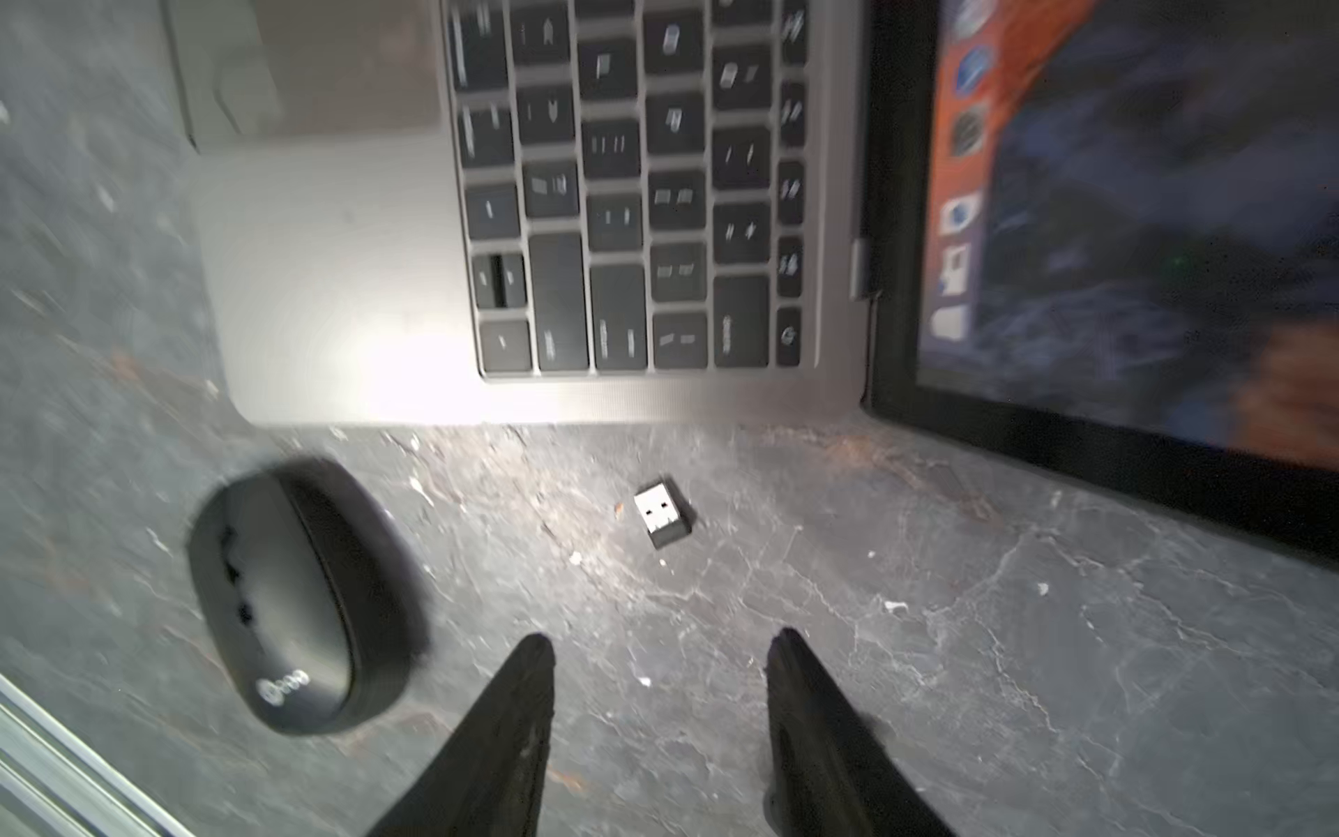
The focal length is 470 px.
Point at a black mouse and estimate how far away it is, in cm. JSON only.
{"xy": [300, 602], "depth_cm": 16.1}
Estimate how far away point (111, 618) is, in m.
0.202
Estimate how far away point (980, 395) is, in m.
0.112
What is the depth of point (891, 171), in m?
0.129
